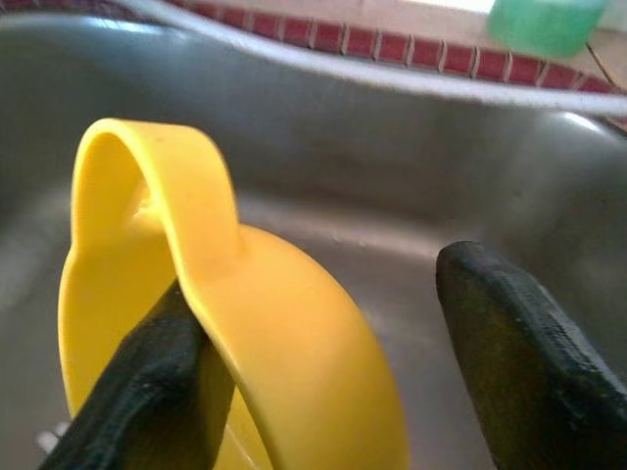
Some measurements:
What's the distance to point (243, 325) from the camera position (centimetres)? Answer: about 6.3 centimetres
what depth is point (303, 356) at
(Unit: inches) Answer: about 2.6 inches
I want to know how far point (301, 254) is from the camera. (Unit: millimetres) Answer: about 87 millimetres
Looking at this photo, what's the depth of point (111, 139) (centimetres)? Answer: about 7.9 centimetres
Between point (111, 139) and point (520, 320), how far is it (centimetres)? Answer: about 8.3 centimetres
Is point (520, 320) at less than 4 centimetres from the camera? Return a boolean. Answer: false
